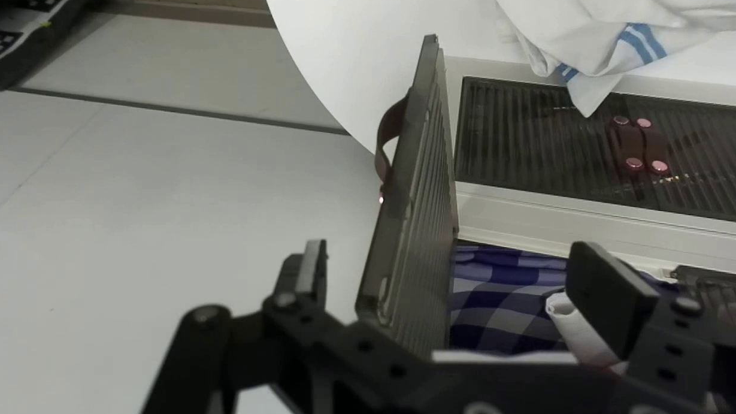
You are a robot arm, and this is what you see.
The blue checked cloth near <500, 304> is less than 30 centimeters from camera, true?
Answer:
No.
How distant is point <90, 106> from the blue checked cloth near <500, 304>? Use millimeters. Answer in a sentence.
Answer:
The Euclidean distance from the blue checked cloth near <500, 304> to point <90, 106> measures 1127 millimeters.
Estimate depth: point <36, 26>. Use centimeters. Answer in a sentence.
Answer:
The camera is separated from point <36, 26> by 135.9 centimeters.
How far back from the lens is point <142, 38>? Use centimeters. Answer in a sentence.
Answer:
The depth of point <142, 38> is 135.0 centimeters.
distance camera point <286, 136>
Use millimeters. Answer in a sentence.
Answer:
The estimated depth of point <286, 136> from the camera is 1010 millimeters.
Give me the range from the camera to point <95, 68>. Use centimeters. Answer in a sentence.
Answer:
The estimated depth of point <95, 68> from the camera is 123.7 centimeters.
